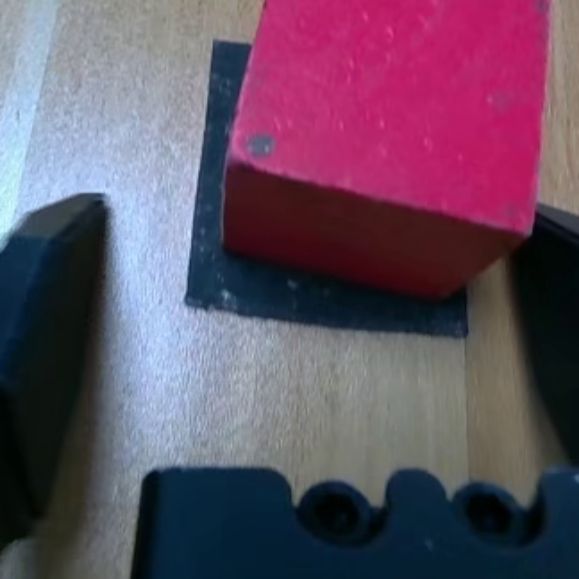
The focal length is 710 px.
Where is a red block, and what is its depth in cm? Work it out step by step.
Pixel: (385, 147)
Edges: (244, 84), (539, 151)
Apparent size = √((539 - 244)² + (151 - 84)²) = 303 px
True size ≈ 4.4 cm
Distance = focal length · true size / apparent size = 710 · 4.4 / 303 = 10.3 cm
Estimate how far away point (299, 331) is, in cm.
12.3
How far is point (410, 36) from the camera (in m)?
0.11
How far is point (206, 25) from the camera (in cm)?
14.6
